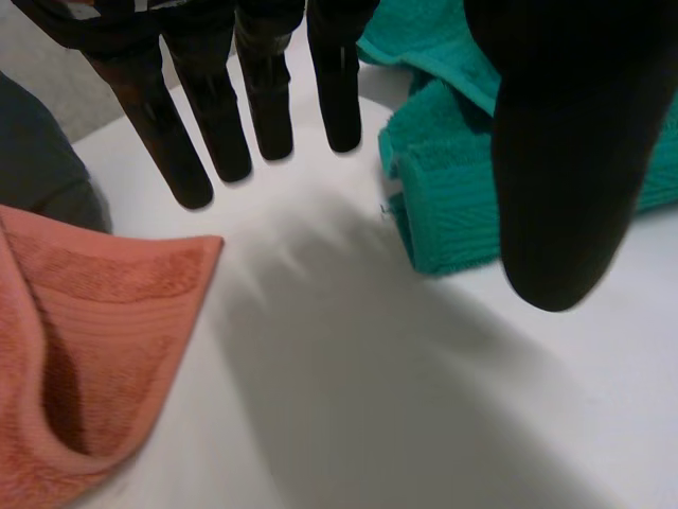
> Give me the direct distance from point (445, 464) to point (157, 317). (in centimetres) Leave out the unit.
14.7
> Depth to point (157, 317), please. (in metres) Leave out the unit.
0.201
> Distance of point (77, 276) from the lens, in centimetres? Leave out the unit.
22.5
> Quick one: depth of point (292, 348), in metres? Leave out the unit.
0.171
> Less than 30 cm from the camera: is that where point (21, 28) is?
no
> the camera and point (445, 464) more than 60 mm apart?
yes
